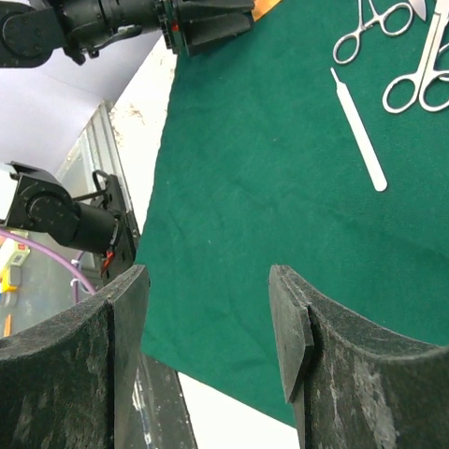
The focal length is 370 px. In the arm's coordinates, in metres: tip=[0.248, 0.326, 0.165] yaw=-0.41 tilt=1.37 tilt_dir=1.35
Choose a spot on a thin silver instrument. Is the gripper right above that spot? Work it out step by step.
Thin silver instrument: pixel (371, 164)
Where the gripper would land: (361, 314)
Error right in the picture ≈ 0.028 m
Error up in the picture ≈ 0.105 m
Picture right, in the arm's axes = (cos(yaw), sin(yaw)) = (cos(-0.41), sin(-0.41)) = (0.917, -0.399)
Picture up, in the arm's axes = (-sin(yaw), cos(yaw)) = (0.399, 0.917)
Move = error right × picture right + error up × picture up = 0.028 × (0.917, -0.399) + 0.105 × (0.399, 0.917) = (0.068, 0.085) m
Target = tip + move = (0.248, 0.326) + (0.068, 0.085) = (0.316, 0.411) m
Distance to move = √(0.068² + 0.085²) = 0.109 m
Lined up (within 0.02 m)? 0.109 ≥ 0.02, so no
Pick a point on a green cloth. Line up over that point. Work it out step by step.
Green cloth: pixel (264, 182)
Where the gripper would land: (361, 314)
Error right in the picture ≈ -0.069 m
Error up in the picture ≈ 0.129 m
Picture right, in the arm's axes = (cos(yaw), sin(yaw)) = (cos(-0.41), sin(-0.41)) = (0.917, -0.399)
Picture up, in the arm's axes = (-sin(yaw), cos(yaw)) = (0.399, 0.917)
Move = error right × picture right + error up × picture up = -0.069 × (0.917, -0.399) + 0.129 × (0.399, 0.917) = (-0.012, 0.146) m
Target = tip + move = (0.248, 0.326) + (-0.012, 0.146) = (0.236, 0.472) m
Distance to move = √((-0.012)² + 0.146²) = 0.146 m
Already lined up (within 0.02 m)? 0.146 ≥ 0.02, so no
